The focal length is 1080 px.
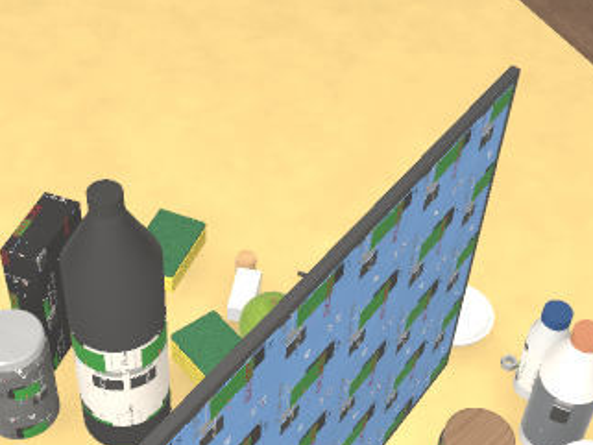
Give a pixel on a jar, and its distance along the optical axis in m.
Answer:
(13,373), 1.002 m

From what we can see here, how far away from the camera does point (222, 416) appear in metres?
0.613

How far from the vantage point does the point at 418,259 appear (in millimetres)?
801

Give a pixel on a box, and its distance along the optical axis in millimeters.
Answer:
(39, 266), 1028 millimeters

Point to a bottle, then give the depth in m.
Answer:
[117, 320], 0.934 m

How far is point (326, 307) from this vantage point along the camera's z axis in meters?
0.676

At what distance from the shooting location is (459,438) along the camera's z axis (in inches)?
37.39

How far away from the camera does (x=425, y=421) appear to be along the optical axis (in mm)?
1114

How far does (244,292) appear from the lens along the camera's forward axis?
119.8 centimetres
